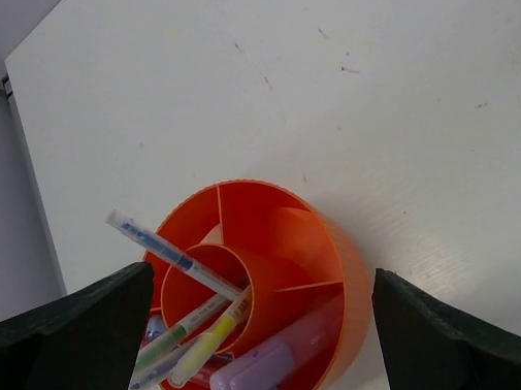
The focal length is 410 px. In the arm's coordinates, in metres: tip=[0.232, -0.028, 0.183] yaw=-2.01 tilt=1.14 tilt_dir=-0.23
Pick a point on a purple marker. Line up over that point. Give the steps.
Purple marker: at (248, 377)
Where the gripper would land: (331, 291)
Gap right in the picture ≈ -0.040 m
Gap up in the picture ≈ -0.045 m
Picture right, in the arm's axes = (cos(yaw), sin(yaw)) = (cos(-2.01), sin(-2.01)) = (-0.425, -0.905)
Picture up, in the arm's axes = (-sin(yaw), cos(yaw)) = (0.905, -0.425)
Move = gap right * picture right + gap up * picture up = -0.040 * (-0.425, -0.905) + (-0.045) * (0.905, -0.425) = (-0.024, 0.055) m
Target = tip + move = (0.232, -0.028) + (-0.024, 0.055) = (0.208, 0.027) m
Length of the move = sqrt((-0.024)^2 + 0.055^2) = 0.060 m
Lined up before moving (within 0.02 m)? 0.060 >= 0.02, so no
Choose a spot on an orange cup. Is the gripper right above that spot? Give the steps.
Orange cup: at (280, 247)
Where the gripper would land: (331, 291)
Gap right in the picture ≈ -0.060 m
Gap up in the picture ≈ 0.040 m
Picture right, in the arm's axes = (cos(yaw), sin(yaw)) = (cos(-2.01), sin(-2.01)) = (-0.425, -0.905)
Picture up, in the arm's axes = (-sin(yaw), cos(yaw)) = (0.905, -0.425)
Move = gap right * picture right + gap up * picture up = -0.060 * (-0.425, -0.905) + 0.040 * (0.905, -0.425) = (0.062, 0.037) m
Target = tip + move = (0.232, -0.028) + (0.062, 0.037) = (0.294, 0.009) m
Length of the move = sqrt(0.062^2 + 0.037^2) = 0.072 m
Lined up (within 0.02 m)? 0.072 >= 0.02, so no
